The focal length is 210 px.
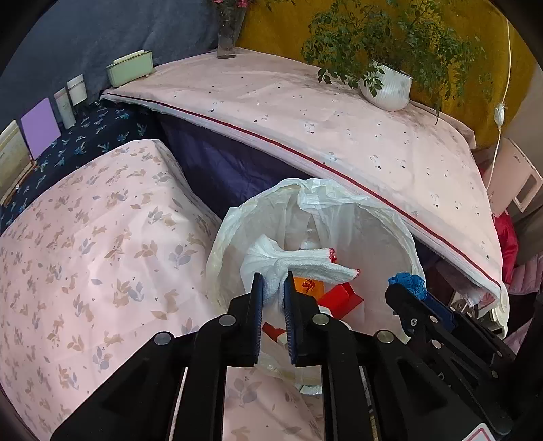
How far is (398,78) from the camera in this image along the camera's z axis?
1.278ft

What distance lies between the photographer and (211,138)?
0.611m

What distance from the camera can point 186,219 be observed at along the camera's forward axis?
10.33 inches

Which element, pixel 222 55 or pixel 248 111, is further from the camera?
pixel 222 55

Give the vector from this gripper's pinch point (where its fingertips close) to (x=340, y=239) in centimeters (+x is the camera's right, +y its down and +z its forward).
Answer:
(11.2, -1.6, 20.3)

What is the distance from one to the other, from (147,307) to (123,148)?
34.8 cm

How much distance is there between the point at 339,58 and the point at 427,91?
0.440 m

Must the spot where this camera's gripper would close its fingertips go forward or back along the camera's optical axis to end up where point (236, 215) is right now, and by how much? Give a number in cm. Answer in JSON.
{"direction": "forward", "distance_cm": 10.8}

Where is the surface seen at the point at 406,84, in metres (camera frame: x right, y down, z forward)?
(0.381, -0.407, 0.402)

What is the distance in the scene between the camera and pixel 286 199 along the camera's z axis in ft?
0.918

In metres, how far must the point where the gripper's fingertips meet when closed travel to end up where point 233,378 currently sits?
0.111

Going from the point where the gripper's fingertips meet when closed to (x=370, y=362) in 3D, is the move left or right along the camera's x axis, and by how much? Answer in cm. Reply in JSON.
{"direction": "right", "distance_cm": 3.6}

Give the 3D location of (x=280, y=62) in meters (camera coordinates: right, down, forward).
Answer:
(0.034, -0.710, 0.700)

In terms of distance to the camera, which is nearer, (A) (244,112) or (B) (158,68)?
(A) (244,112)

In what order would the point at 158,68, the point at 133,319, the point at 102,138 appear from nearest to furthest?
the point at 133,319, the point at 102,138, the point at 158,68

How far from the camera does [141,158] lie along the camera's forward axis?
0.319 m

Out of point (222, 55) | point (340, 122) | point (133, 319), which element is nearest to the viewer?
point (133, 319)

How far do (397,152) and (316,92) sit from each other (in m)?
0.284

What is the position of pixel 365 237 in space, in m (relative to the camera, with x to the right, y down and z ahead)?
(0.144, 0.015, 0.305)

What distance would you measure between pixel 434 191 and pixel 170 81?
775 mm

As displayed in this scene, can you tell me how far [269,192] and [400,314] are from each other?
0.198m

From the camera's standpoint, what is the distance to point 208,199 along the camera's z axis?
823mm

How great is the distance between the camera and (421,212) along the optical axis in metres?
0.255

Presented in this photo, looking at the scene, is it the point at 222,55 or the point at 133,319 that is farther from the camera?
the point at 222,55

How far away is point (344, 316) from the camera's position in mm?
331

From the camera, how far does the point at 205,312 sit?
185 millimetres

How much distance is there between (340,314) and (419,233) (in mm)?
185
